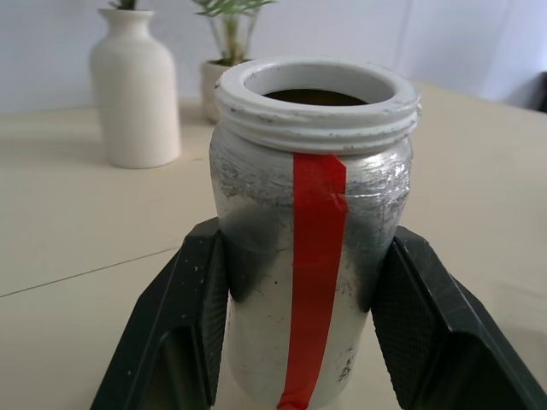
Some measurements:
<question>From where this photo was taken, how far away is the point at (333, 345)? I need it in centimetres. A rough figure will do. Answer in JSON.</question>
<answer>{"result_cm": 8}</answer>
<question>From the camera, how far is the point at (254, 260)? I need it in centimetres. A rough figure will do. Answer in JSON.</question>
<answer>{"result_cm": 7}</answer>
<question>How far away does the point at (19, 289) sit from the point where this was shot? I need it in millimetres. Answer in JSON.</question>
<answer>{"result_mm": 196}</answer>
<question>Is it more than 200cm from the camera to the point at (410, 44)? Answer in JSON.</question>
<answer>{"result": false}</answer>
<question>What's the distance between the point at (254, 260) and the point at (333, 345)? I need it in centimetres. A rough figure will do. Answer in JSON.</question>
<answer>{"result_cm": 3}</answer>
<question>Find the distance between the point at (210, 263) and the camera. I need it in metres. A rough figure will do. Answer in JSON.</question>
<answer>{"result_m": 0.07}</answer>
